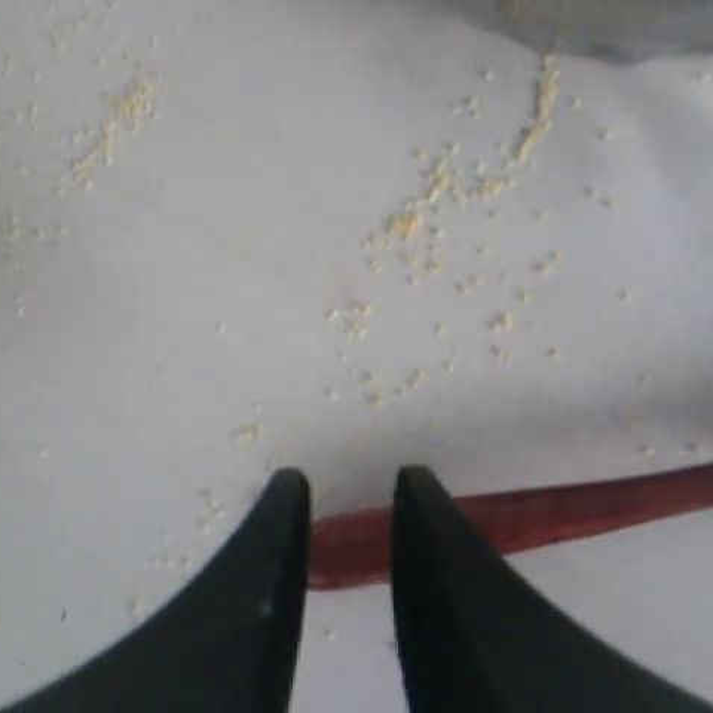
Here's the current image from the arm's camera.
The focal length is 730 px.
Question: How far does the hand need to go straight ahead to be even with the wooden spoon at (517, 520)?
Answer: 37 millimetres

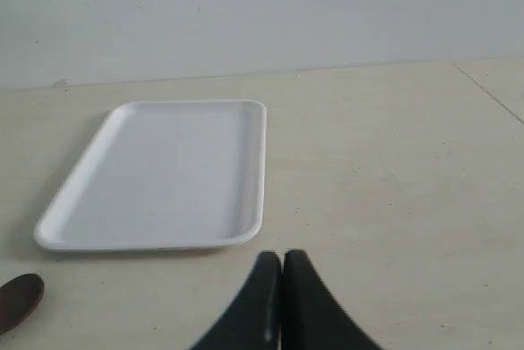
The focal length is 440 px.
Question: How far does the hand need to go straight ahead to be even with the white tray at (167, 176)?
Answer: 323 millimetres

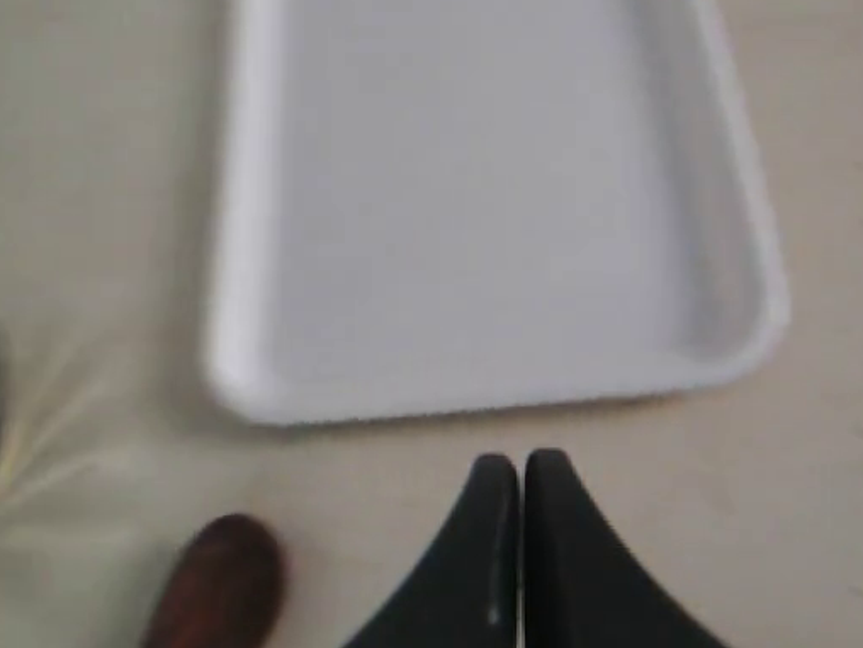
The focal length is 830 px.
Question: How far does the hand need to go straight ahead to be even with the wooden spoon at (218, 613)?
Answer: 96 millimetres

